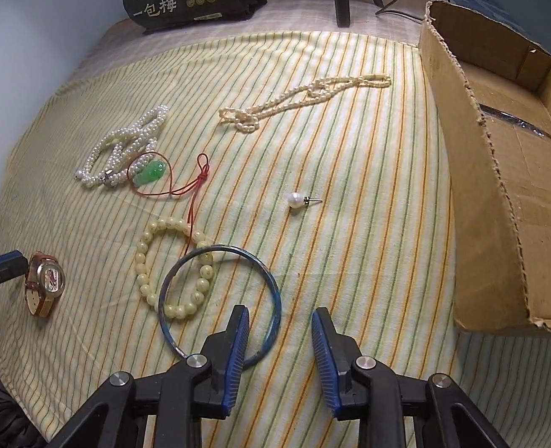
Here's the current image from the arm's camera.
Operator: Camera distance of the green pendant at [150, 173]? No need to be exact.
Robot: Approx. 18 cm
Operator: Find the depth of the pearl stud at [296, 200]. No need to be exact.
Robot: Approx. 14 cm
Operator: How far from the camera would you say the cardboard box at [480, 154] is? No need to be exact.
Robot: Approx. 8 cm
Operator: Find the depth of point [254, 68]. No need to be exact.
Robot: Approx. 21 cm
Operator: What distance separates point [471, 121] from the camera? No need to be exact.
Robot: Approx. 9 cm
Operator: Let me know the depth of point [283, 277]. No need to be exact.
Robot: Approx. 13 cm
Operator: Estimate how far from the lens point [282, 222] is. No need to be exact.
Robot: Approx. 15 cm
